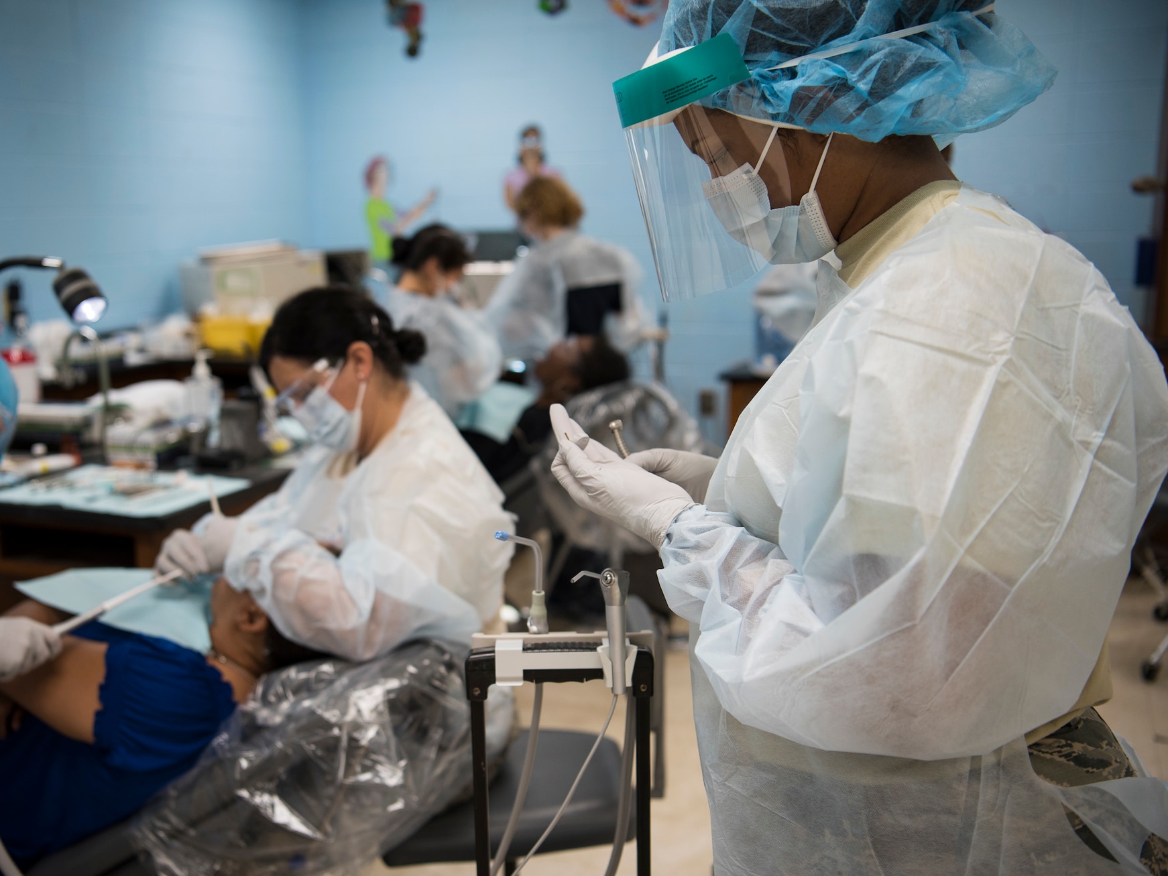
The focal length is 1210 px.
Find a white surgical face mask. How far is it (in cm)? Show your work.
Position in the image: (768, 222)
Edge pixels: (708, 181), (833, 248)
Span in pixels = √((833 - 708)² + (248 - 181)²) = 142 px
Real span ≈ 13.8 cm
Distance = focal length × real span / span in pixels = 1210 × 13.8 / 142 = 117.6 cm
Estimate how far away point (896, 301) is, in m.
1.00
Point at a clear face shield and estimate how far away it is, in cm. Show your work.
Position in the image: (711, 177)
Edge pixels: (660, 59), (751, 274)
Span in pixels = √((751 - 660)² + (274 - 59)²) = 233 px
Real span ≈ 22.8 cm
Distance = focal length × real span / span in pixels = 1210 × 22.8 / 233 = 118.4 cm
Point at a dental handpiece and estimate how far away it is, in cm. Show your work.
Position in the image: (614, 622)
Edge pixels: (607, 568), (622, 694)
Span in pixels = √((622 - 607)² + (694 - 568)²) = 127 px
Real span ≈ 12.3 cm
Distance = focal length × real span / span in pixels = 1210 × 12.3 / 127 = 117.2 cm
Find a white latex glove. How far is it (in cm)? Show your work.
Position in the image: (613, 483)
Edge pixels: (548, 419), (669, 525)
Span in pixels = √((669 - 548)² + (525 - 419)²) = 161 px
Real span ≈ 16.4 cm
Distance = focal length × real span / span in pixels = 1210 × 16.4 / 161 = 123.3 cm
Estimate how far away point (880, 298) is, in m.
1.01
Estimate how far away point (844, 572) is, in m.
1.00
